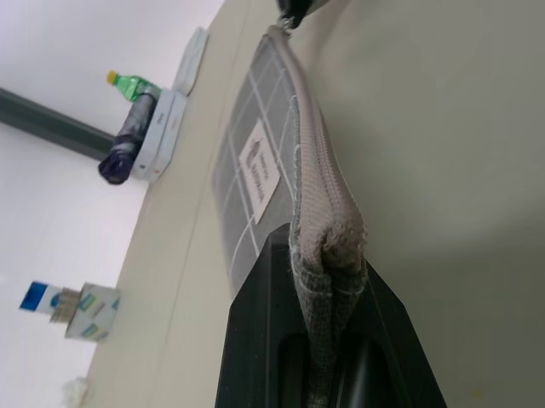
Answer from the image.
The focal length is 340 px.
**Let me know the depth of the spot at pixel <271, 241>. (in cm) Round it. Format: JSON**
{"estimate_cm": 7}

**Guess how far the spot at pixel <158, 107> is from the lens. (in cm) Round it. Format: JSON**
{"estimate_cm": 63}

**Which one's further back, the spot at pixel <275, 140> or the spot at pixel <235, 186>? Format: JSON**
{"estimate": "spot at pixel <235, 186>"}

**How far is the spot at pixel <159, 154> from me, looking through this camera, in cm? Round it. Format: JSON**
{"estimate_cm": 59}

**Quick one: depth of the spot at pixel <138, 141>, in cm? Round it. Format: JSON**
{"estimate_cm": 61}

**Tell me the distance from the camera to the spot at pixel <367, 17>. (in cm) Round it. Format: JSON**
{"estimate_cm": 20}

